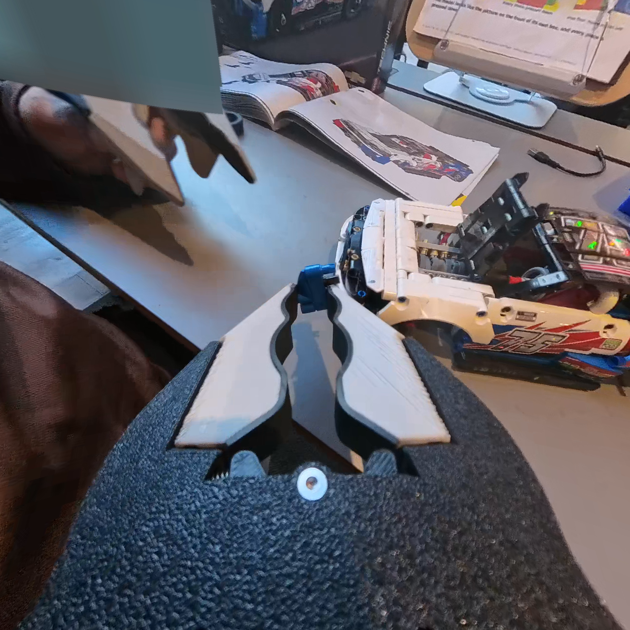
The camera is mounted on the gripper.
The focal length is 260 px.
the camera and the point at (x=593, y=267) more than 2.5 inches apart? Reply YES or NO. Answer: YES
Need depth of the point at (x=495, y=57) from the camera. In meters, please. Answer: The camera is 0.382 meters from the point at (x=495, y=57).
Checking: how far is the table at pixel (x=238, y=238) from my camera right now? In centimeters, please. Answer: Looks like 24.5 centimeters.
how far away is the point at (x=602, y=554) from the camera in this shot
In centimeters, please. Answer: Approximately 13.8 centimeters.
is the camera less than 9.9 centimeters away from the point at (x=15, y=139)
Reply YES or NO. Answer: NO
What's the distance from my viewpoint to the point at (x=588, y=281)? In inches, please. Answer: 5.9 inches or so.
